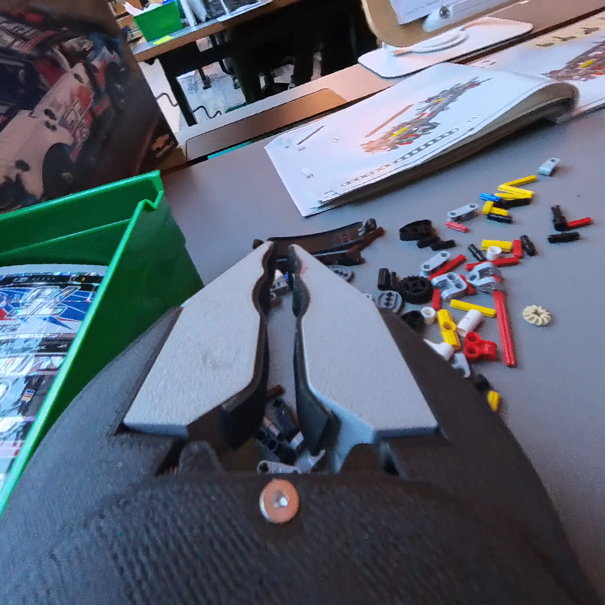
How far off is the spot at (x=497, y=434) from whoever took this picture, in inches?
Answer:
2.7 inches
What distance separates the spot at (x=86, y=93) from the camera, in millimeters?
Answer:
361 millimeters
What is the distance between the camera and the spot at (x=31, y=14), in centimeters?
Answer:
29.7 centimeters
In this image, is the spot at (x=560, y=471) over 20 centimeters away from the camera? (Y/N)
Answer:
N
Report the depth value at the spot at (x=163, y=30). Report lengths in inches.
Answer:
54.0 inches
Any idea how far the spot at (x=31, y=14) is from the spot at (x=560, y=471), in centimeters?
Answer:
56.2 centimeters
